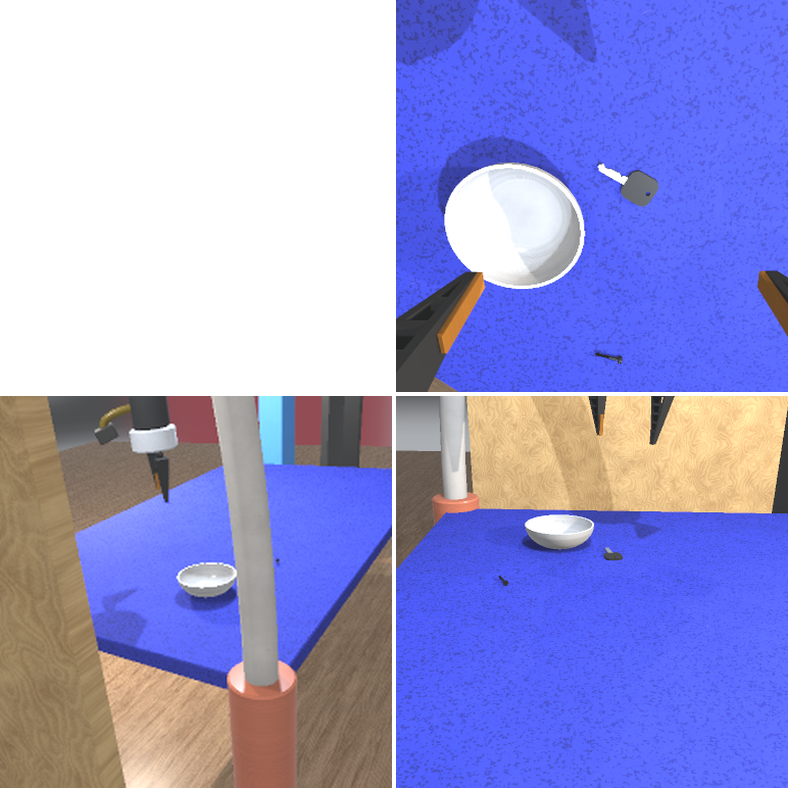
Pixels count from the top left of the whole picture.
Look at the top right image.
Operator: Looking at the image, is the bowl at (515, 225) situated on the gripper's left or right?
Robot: Left
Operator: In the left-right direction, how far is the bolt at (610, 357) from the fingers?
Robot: Left: 0.5 cm
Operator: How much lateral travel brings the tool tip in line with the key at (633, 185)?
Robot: Right: 1.4 cm
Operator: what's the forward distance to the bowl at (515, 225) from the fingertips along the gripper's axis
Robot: About 16.9 cm
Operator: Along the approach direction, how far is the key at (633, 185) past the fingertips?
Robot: About 16.7 cm
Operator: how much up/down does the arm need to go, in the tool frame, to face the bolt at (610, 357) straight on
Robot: Down: 21.1 cm
